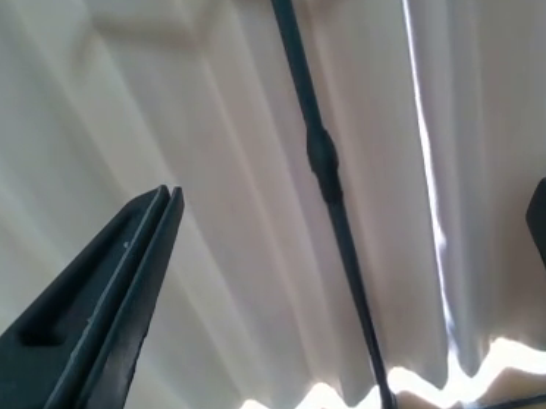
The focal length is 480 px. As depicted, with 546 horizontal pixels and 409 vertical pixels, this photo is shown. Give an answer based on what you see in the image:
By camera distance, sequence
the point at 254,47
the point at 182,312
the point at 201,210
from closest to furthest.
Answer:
the point at 254,47 → the point at 201,210 → the point at 182,312

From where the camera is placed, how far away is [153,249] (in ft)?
0.45

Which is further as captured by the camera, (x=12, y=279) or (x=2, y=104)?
(x=12, y=279)

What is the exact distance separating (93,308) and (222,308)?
81.2cm

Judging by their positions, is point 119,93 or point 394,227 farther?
point 394,227

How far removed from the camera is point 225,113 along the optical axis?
718 mm

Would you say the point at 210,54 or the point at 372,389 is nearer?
the point at 210,54

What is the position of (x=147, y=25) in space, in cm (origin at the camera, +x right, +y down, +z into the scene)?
(-15.5, -22.2, 62.2)

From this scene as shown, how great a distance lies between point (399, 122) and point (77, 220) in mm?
511

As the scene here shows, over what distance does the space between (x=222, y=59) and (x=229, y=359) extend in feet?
2.13

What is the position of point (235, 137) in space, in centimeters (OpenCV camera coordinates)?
(-5.6, -10.2, 73.9)

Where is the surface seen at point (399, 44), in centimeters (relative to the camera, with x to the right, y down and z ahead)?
(16.3, -20.7, 61.6)

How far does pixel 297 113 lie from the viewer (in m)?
0.70

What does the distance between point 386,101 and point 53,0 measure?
43.2 cm

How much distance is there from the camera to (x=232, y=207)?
0.80 metres

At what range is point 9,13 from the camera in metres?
0.61

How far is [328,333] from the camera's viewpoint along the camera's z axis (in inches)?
38.83

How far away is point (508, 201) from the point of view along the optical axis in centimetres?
79.3

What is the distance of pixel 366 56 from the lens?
65.0cm

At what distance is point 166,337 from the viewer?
966mm

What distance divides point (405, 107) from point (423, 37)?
3.90 inches

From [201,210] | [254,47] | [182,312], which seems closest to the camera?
[254,47]

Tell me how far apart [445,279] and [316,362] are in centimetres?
37.5
